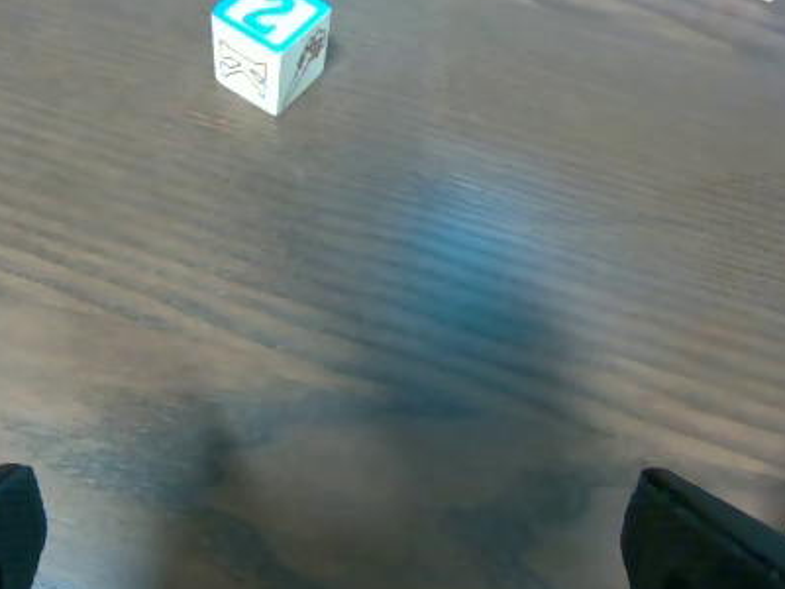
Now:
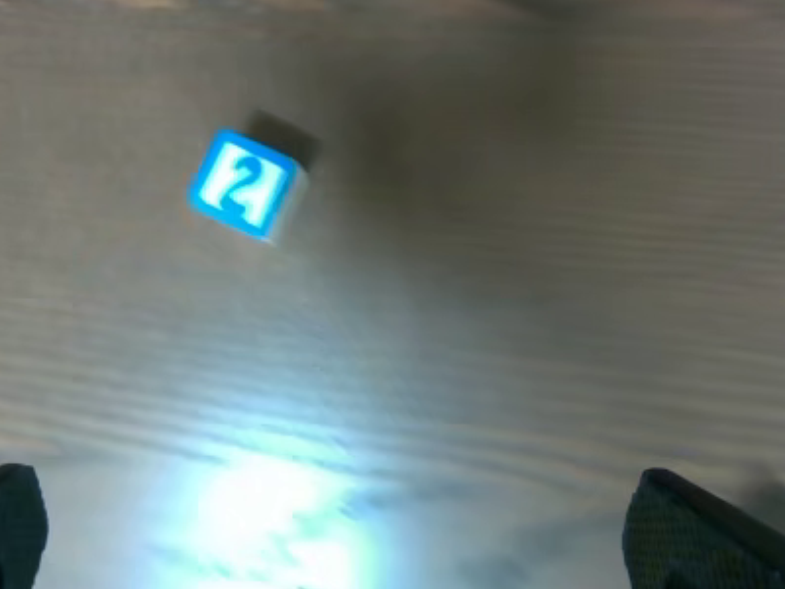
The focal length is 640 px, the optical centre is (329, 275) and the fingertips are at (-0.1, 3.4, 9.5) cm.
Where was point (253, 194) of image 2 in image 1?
[281, 21]
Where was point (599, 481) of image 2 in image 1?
[619, 422]
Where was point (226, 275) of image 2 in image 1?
[215, 132]
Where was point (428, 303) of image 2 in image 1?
[431, 200]
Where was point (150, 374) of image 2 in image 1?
[94, 210]
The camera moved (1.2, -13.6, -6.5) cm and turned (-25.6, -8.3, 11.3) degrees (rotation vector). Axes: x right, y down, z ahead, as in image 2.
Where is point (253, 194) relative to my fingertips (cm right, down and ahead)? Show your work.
Match in image 1: (281, 21)
Lens distortion: small
Corrected for the turn = (281, 21) rotated by (25.6, 8.3, -11.3) degrees = (273, -399)
Shift in y = -399 - 194 = -593 px
Pixels from centre = -399 - 275 = -674 px
Depth = (focal length * move down - pixels from centre * move ahead) / shift = (640 * (-13.6) - (-674) * (-6.5)) / (-593) = (-8704 - 4381) / (-593) = -13085 / (-593) = 22.1 cm
Right of the camera = (x - centre x) * depth / focal length = (253 - 329) * 22.1 / 640 = -2.6 cm
Down from the camera = (y - centre y) * depth / focal length = (194 - 275) * 22.1 / 640 = -2.8 cm
Offset = (right, down, depth) - fingertips = (-2.6, -2.8, 22.1) - (-0.1, 3.4, 9.5) = (-2.5, -6.2, 12.6) cm
Between the fingers? no
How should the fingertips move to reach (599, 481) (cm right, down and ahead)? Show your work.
Match in image 1: (619, 422)
Lens distortion: small
Corrected for the turn = (619, 422) rotated by (25.6, 8.3, -11.3) degrees = (744, 56)
Shift in y = 56 - 481 = -425 px
Pixels from centre = 56 - 275 = -219 px
Depth = (focal length * move down - pixels from centre * move ahead) / shift = (640 * (-13.6) - (-219) * (-6.5)) / (-425) = (-8704 - 1423.5) / (-425) = -10127.5 / (-425) = 23.8 cm
Right of the camera = (x - centre x) * depth / focal length = (599 - 329) * 23.8 / 640 = 10.0 cm
Down from the camera = (y - centre y) * depth / focal length = (481 - 275) * 23.8 / 640 = 7.7 cm
Offset = (right, down, depth) - fingertips = (10.0, 7.7, 23.8) - (-0.1, 3.4, 9.5) = (10.1, 4.3, 14.3) cm
Between the fingers? no
